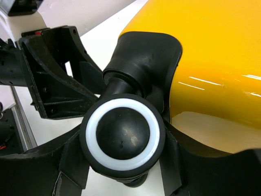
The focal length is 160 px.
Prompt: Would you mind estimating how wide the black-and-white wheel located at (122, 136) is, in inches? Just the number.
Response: 2.0

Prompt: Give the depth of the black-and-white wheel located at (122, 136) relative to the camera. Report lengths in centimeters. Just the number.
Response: 9.6

